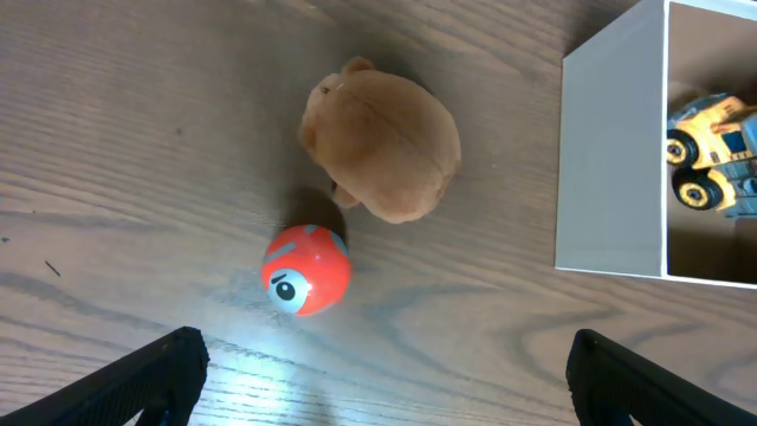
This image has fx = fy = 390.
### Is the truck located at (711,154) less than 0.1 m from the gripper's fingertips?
No.

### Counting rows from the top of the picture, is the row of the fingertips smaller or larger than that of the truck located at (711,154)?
Larger.

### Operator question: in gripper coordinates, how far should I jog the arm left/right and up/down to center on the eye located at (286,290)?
0.056 m to the left, 0.070 m down.

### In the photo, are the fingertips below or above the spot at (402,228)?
Below.

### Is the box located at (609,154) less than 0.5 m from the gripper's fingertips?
Yes.

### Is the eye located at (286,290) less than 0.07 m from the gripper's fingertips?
No.

